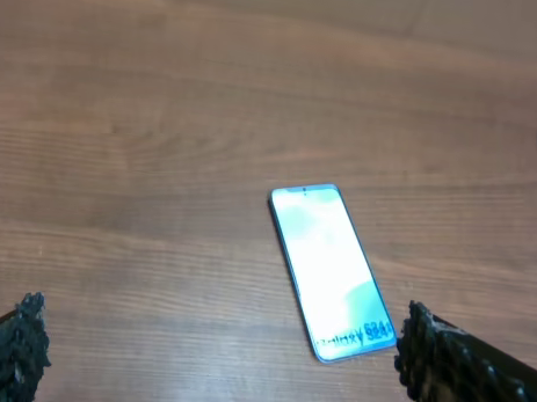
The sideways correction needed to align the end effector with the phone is 9.6 cm to the right.
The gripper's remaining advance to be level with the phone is 18.3 cm.
